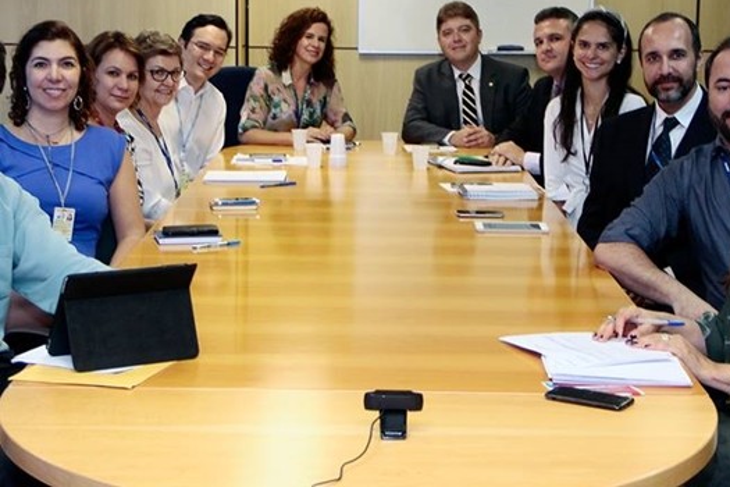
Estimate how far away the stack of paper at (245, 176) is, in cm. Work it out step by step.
Edges: (203, 177), (287, 176)
Actual span parallel to the image plane: about 32.5 cm
Apparent span = sqrt((287 - 203)^2 + (177 - 176)^2) = 84 px
Focal length: about 1060 px
Distance from the camera = focal length * actual span / apparent span = 1060 * 32.5 / 84 = 410.1 cm
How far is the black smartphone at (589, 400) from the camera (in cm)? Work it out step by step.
Edges: (547, 390), (631, 405)
Actual span parallel to the image plane: about 13.4 cm
Apparent span = sqrt((631 - 547)^2 + (405 - 390)^2) = 85 px
Distance from the camera = focal length * actual span / apparent span = 1060 * 13.4 / 85 = 167.1 cm
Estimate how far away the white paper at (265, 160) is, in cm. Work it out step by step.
Edges: (231, 159), (307, 159)
Actual span parallel to the image plane: about 33.8 cm
Apparent span = 307 - 231 = 76 px
Distance from the camera = focal length * actual span / apparent span = 1060 * 33.8 / 76 = 471.4 cm
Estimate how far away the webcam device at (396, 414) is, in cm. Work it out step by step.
Edges: (363, 402), (423, 402)
Actual span parallel to the image plane: about 8.7 cm
Apparent span = 423 - 363 = 60 px
Distance from the camera = focal length * actual span / apparent span = 1060 * 8.7 / 60 = 153.7 cm
